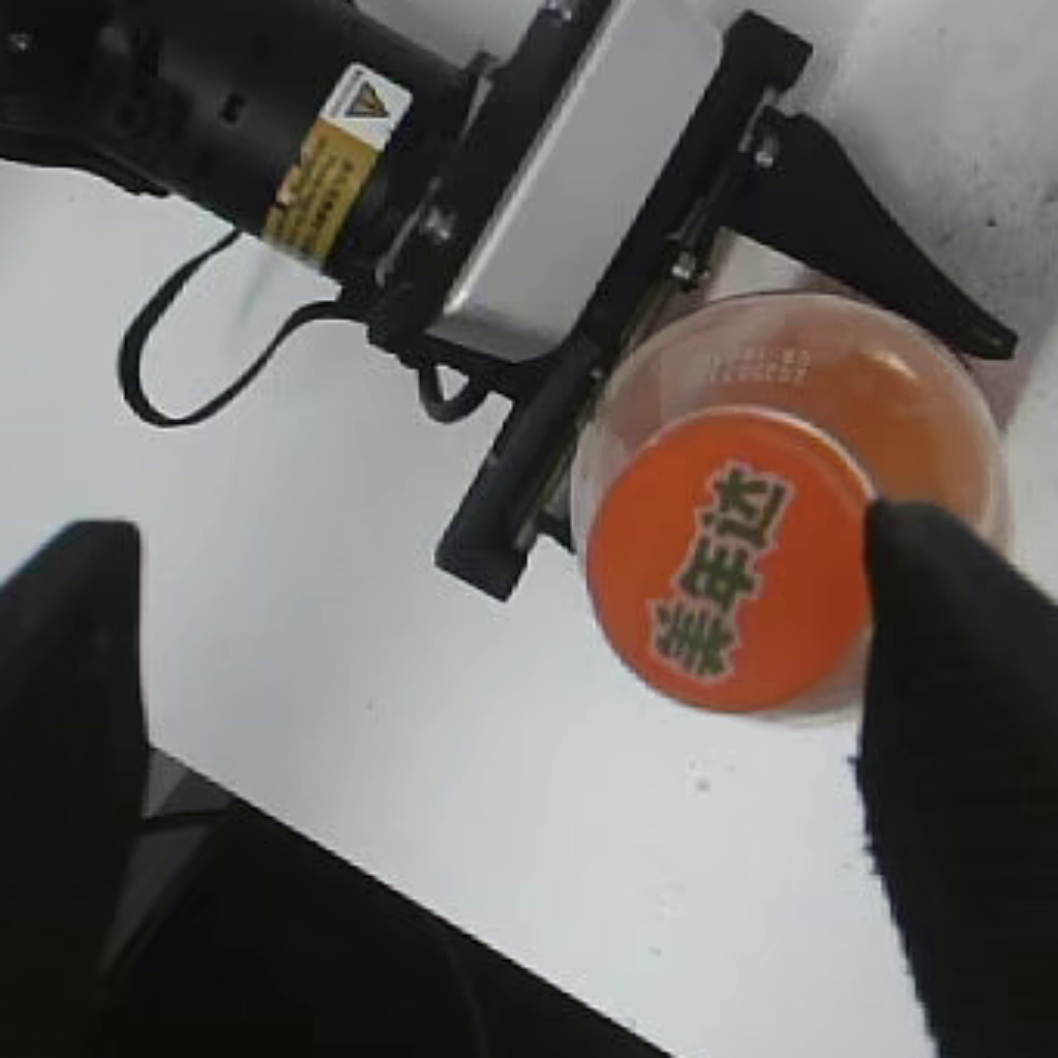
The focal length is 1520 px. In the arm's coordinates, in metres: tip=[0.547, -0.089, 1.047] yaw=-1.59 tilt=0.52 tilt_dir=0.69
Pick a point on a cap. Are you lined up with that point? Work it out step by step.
Cap: pixel (730, 591)
Where the gripper would land: (613, 558)
Offset right in the image ~ 0.011 m
Offset up in the image ~ -0.002 m
Image right, in the arm's axes = (cos(yaw), sin(yaw)) = (cos(-1.59), sin(-1.59)) = (-0.019, -1.000)
Image up, in the arm's axes = (-sin(yaw), cos(yaw)) = (1.000, -0.019)
Move = offset right * image right + offset up * image up = 0.011 * (-0.019, -1.000) + (-0.002) * (1.000, -0.019) = (-0.002, -0.011) m
Goal = tip + move = (0.547, -0.089) + (-0.002, -0.011) = (0.545, -0.100) m
Length of the move = sqrt((-0.002)**2 + (-0.011)**2) = 0.011 m
Lined up (within 0.02 m)? 0.011 < 0.02, so yes
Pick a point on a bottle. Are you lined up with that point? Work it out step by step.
Bottle: pixel (736, 454)
Where the gripper would land: (613, 558)
Offset right in the image ~ 0.012 m
Offset up in the image ~ 0.011 m
Image right, in the arm's axes = (cos(yaw), sin(yaw)) = (cos(-1.59), sin(-1.59)) = (-0.019, -1.000)
Image up, in the arm's axes = (-sin(yaw), cos(yaw)) = (1.000, -0.019)
Move = offset right * image right + offset up * image up = 0.012 * (-0.019, -1.000) + 0.011 * (1.000, -0.019) = (0.011, -0.012) m
Goal = tip + move = (0.547, -0.089) + (0.011, -0.012) = (0.558, -0.101) m
Length of the move = sqrt(0.011**2 + (-0.012)**2) = 0.016 m
Lined up (within 0.02 m)? 0.016 < 0.02, so yes
